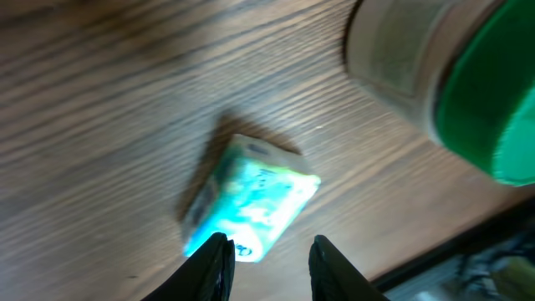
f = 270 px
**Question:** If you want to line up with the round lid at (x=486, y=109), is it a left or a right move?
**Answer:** right

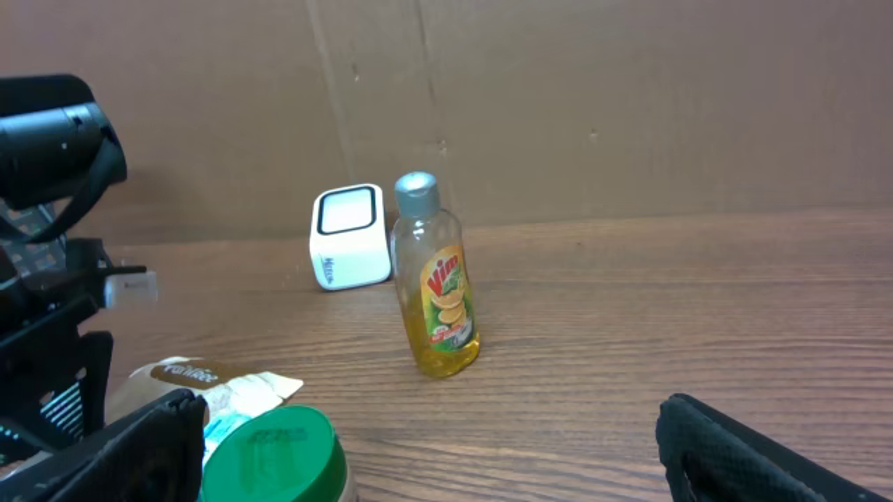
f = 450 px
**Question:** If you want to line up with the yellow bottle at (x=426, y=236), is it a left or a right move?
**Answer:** left

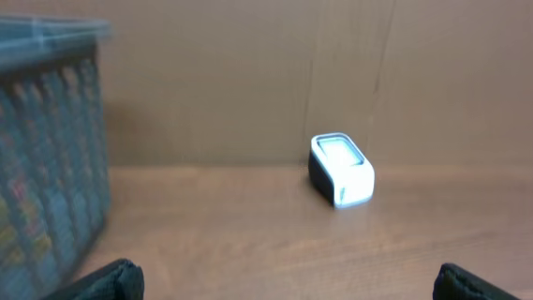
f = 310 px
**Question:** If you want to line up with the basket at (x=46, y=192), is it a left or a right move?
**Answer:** left

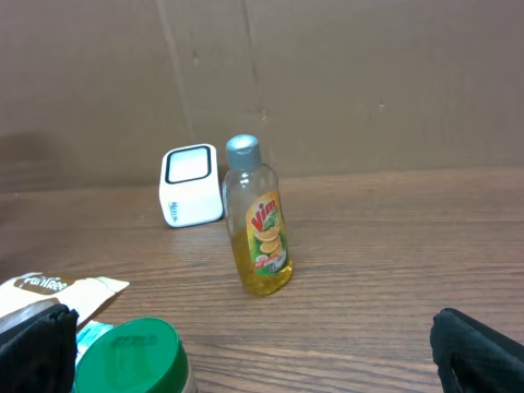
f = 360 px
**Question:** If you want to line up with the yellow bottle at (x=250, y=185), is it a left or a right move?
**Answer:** left

